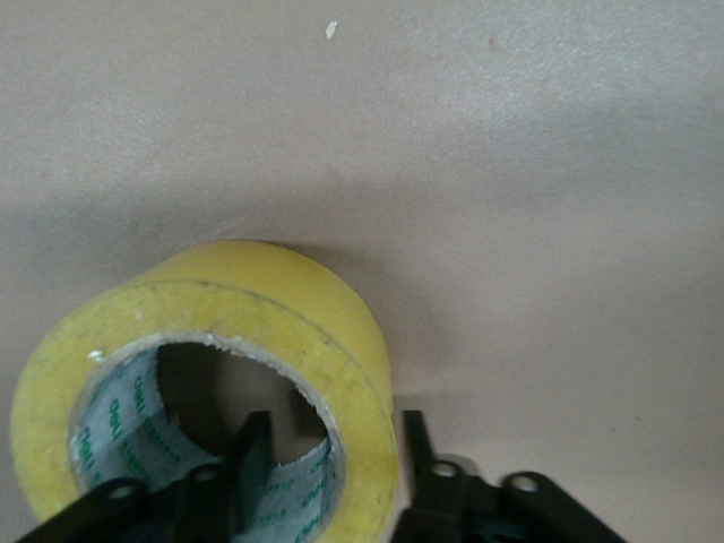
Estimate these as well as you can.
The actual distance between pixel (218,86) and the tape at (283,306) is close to 3 inches.
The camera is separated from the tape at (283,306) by 4 inches.
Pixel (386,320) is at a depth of 6 inches.
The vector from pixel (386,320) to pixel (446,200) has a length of 2 inches.
